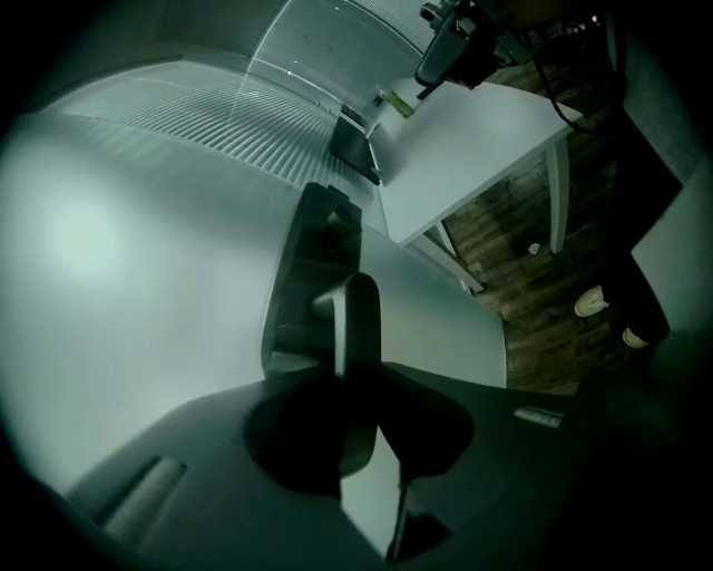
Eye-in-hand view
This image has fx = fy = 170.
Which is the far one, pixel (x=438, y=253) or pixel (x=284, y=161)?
Pixel (x=438, y=253) is the more distant one.
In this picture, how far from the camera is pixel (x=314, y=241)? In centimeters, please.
It's about 13.3 centimeters away.
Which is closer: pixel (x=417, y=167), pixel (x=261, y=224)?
It looks like pixel (x=261, y=224) is nearer.
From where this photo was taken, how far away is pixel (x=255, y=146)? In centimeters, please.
Roughly 32.7 centimeters from the viewpoint.
